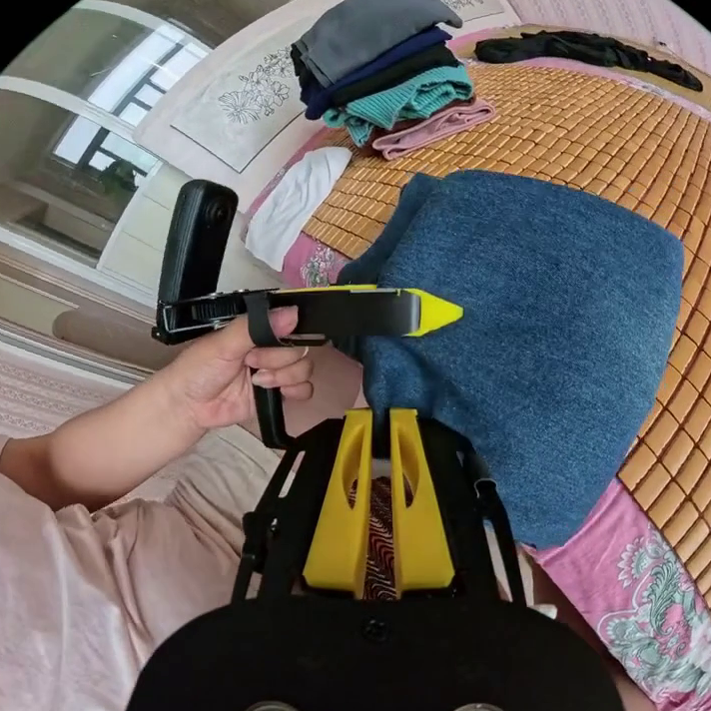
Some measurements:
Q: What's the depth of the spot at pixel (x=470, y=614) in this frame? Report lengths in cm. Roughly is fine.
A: 3 cm
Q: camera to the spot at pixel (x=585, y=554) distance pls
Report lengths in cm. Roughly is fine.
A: 14 cm
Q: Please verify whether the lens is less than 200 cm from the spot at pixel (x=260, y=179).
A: yes
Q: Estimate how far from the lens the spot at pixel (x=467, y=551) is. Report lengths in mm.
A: 53 mm
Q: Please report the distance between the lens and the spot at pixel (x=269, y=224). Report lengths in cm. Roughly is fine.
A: 66 cm
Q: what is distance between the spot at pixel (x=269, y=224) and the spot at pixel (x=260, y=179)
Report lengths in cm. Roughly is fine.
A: 40 cm
